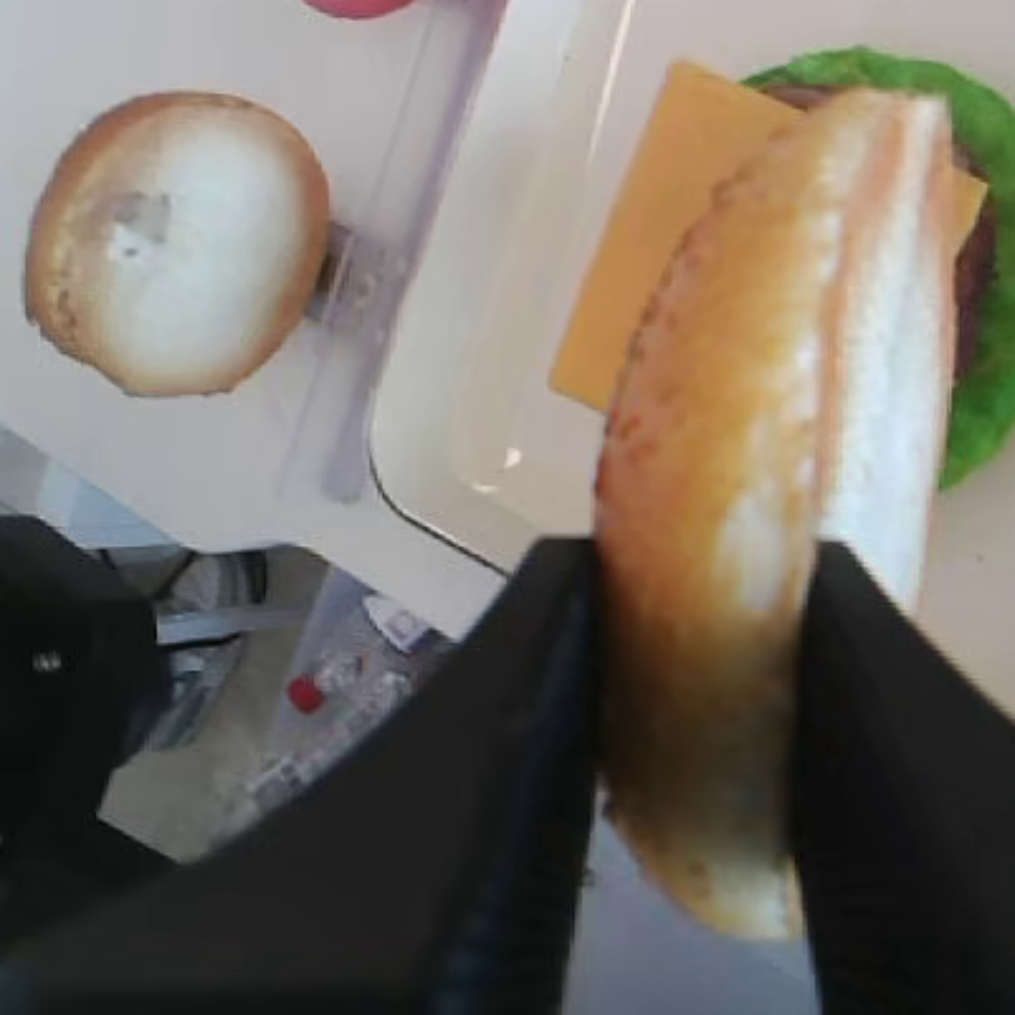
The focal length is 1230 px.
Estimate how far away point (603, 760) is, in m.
0.119
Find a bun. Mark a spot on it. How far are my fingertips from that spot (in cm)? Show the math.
Where the fingertips would meet: pixel (688, 622), depth ≈ 12.2 cm
Bun: pixel (183, 218), depth ≈ 36.6 cm
Forward = object depth - fingertip depth = 36.6 - 12.2 = 24.4 cm
Right of the fingertips ≈ -15.0 cm
Down from the fingertips ≈ -6.9 cm
Total distance = √(forward² + right² + down²) = √(24.4² + (-15.0)² + (-6.9)²) = 29.5 cm
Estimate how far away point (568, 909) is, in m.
0.101
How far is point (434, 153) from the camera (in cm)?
40.6
